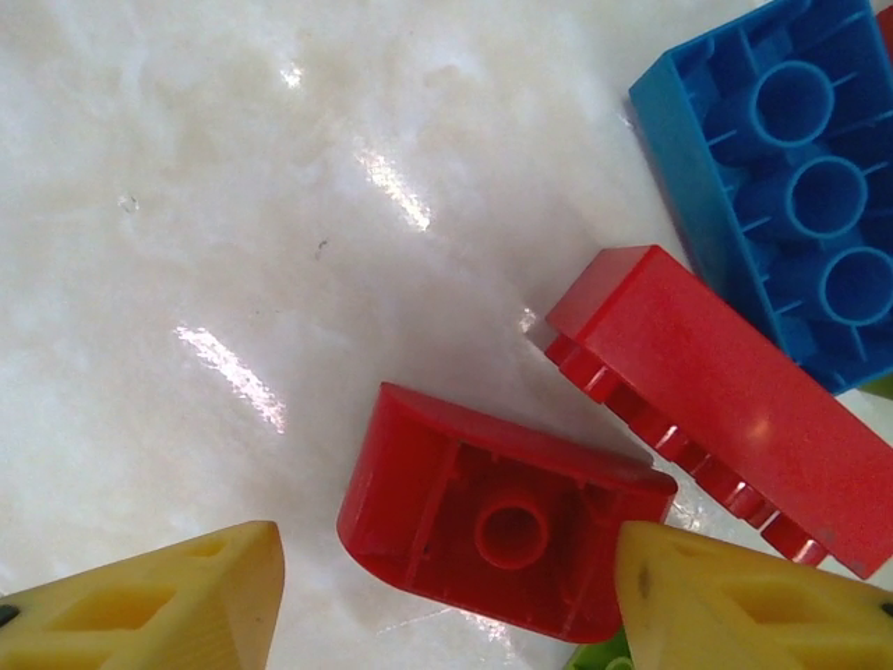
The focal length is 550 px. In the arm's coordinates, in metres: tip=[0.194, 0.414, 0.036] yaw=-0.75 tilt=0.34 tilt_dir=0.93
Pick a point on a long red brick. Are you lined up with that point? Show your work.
Long red brick: at (726, 405)
Going straight down, the gripper lands at: (452, 523)
Error right in the picture: about 0.043 m
Error up in the picture: about 0.025 m
Picture right, in the arm's axes = (cos(yaw), sin(yaw)) = (cos(-0.75), sin(-0.75)) = (0.732, -0.682)
Picture up, in the arm's axes = (-sin(yaw), cos(yaw)) = (0.682, 0.732)
Move = error right * picture right + error up * picture up = 0.043 * (0.732, -0.682) + 0.025 * (0.682, 0.732) = (0.049, -0.011) m
New position = tip + move = (0.194, 0.414) + (0.049, -0.011) = (0.243, 0.403) m
Distance to move = sqrt(0.049^2 + (-0.011)^2) = 0.050 m
Lined up (within 0.02 m)? 0.050 >= 0.02, so no
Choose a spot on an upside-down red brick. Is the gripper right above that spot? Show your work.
Upside-down red brick: at (503, 504)
Going straight down, the gripper lands at: (452, 523)
Error right in the picture: about 0.009 m
Error up in the picture: about 0.005 m
Picture right, in the arm's axes = (cos(yaw), sin(yaw)) = (cos(-0.75), sin(-0.75)) = (0.732, -0.682)
Picture up, in the arm's axes = (-sin(yaw), cos(yaw)) = (0.682, 0.732)
Move = error right * picture right + error up * picture up = 0.009 * (0.732, -0.682) + 0.005 * (0.682, 0.732) = (0.010, -0.002) m
New position = tip + move = (0.194, 0.414) + (0.010, -0.002) = (0.204, 0.412) m
Distance to move = sqrt(0.010^2 + (-0.002)^2) = 0.010 m
Lined up (within 0.02 m)? 0.010 < 0.02, so yes
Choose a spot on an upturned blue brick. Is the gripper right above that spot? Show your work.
Upturned blue brick: at (796, 168)
Going straight down, the gripper lands at: (452, 523)
Error right in the picture: about 0.057 m
Error up in the picture: about 0.062 m
Picture right, in the arm's axes = (cos(yaw), sin(yaw)) = (cos(-0.75), sin(-0.75)) = (0.732, -0.682)
Picture up, in the arm's axes = (-sin(yaw), cos(yaw)) = (0.682, 0.732)
Move = error right * picture right + error up * picture up = 0.057 * (0.732, -0.682) + 0.062 * (0.682, 0.732) = (0.084, 0.007) m
New position = tip + move = (0.194, 0.414) + (0.084, 0.007) = (0.278, 0.421) m
Distance to move = sqrt(0.084^2 + 0.007^2) = 0.084 m
Lined up (within 0.02 m)? 0.084 >= 0.02, so no
